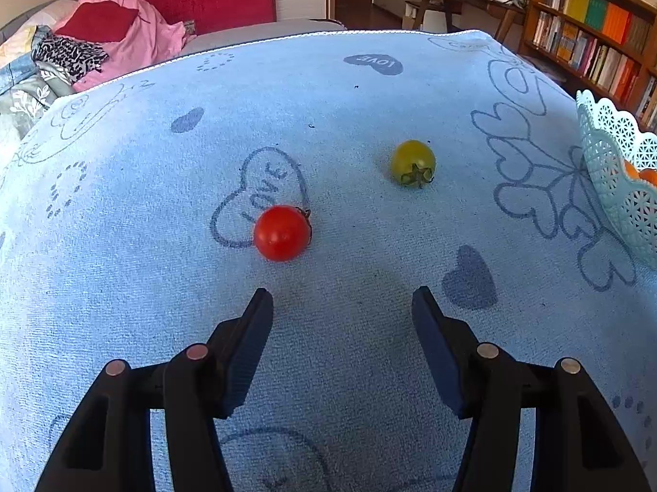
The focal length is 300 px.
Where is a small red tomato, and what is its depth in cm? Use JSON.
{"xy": [282, 230], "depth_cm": 13.4}
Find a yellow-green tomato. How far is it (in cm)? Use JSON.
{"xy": [413, 163], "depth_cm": 16.4}
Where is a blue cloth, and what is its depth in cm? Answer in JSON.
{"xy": [110, 243], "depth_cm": 14.3}
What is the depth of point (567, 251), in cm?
14.9
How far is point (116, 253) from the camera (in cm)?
13.9
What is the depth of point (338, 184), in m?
0.18
